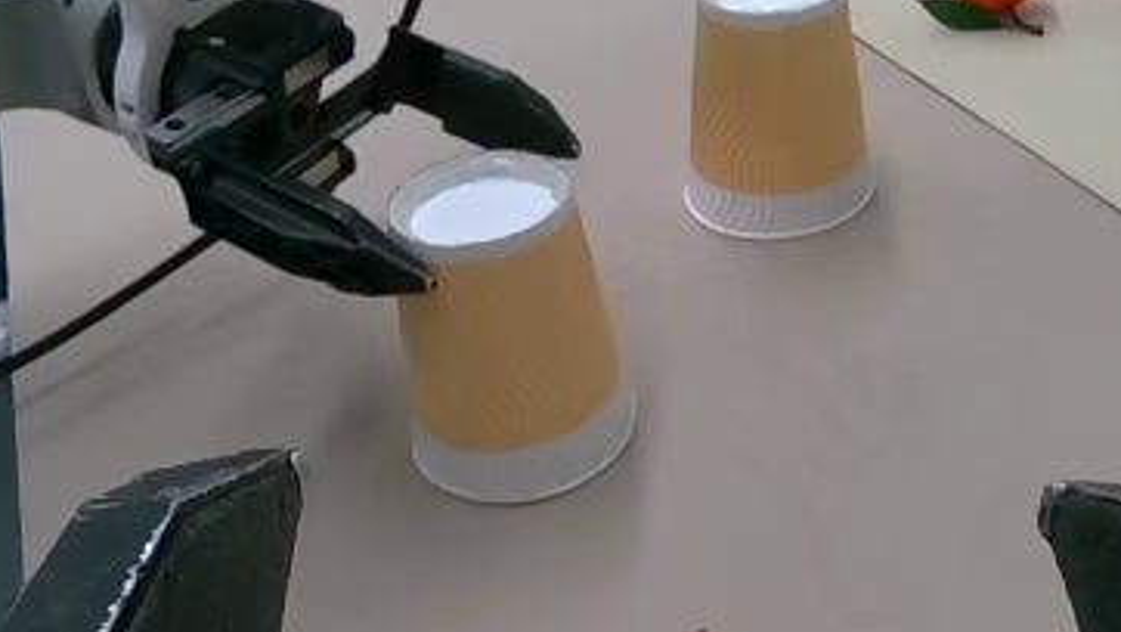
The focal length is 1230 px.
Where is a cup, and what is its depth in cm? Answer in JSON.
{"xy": [524, 410], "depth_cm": 35.7}
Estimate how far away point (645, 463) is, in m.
0.378
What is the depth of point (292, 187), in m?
0.331
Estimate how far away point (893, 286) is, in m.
0.430
